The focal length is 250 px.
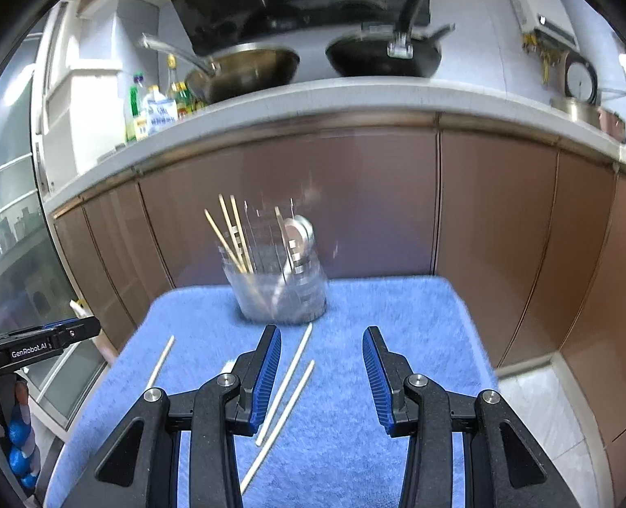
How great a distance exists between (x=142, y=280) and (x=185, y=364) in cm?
34.2

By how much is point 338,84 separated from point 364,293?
33.7 centimetres

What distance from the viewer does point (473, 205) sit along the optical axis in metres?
0.372

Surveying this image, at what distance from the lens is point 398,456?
0.169 m

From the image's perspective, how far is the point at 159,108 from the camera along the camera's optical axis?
0.565 metres

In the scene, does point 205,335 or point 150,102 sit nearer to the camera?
point 205,335

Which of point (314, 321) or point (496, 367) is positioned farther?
point (496, 367)

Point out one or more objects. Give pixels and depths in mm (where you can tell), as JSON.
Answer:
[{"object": "blue mat", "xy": [397, 315], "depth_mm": 352}, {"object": "clear utensil holder", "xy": [281, 289]}, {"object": "counter", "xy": [356, 96], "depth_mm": 311}]

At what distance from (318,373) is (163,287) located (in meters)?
0.452

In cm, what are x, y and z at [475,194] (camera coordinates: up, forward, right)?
(10.8, 36.2, 28.0)

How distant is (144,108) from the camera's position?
0.525 metres

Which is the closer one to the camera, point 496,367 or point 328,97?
point 328,97

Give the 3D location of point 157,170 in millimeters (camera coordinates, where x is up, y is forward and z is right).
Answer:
(163, 398, -299)

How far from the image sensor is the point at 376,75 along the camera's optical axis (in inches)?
19.54

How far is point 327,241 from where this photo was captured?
1.426 feet

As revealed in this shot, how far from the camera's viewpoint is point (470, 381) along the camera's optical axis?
0.222m

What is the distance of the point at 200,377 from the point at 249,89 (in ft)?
2.102

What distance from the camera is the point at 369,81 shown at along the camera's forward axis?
0.299 metres
